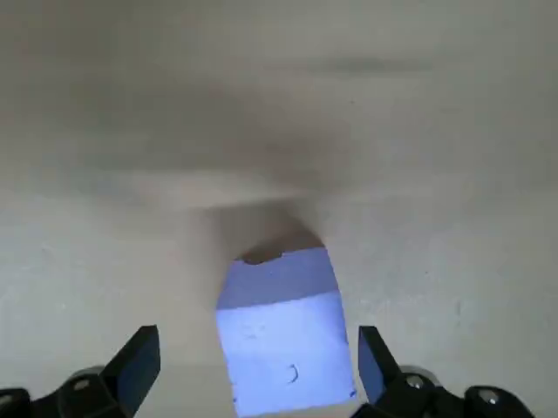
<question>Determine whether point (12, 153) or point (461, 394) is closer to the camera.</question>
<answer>point (12, 153)</answer>
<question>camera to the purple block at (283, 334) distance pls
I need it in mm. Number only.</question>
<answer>143</answer>
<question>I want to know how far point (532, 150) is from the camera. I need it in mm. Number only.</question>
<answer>194</answer>
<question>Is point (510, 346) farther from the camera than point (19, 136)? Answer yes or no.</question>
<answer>Yes.</answer>
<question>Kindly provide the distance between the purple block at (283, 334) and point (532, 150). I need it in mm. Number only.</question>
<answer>177</answer>
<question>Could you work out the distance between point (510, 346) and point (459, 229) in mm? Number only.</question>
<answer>94</answer>
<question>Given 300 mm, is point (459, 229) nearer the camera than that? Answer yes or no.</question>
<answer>Yes.</answer>
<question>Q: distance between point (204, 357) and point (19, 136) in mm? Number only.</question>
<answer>176</answer>
